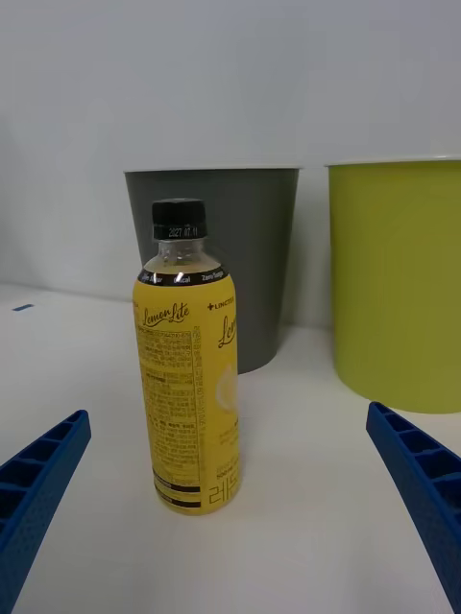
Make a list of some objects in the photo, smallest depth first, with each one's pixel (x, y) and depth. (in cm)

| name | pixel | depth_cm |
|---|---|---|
| yellow plastic bottle | [184, 299] | 20.3 |
| yellow-green bin | [396, 225] | 31.0 |
| dark gray bin | [250, 210] | 36.5 |

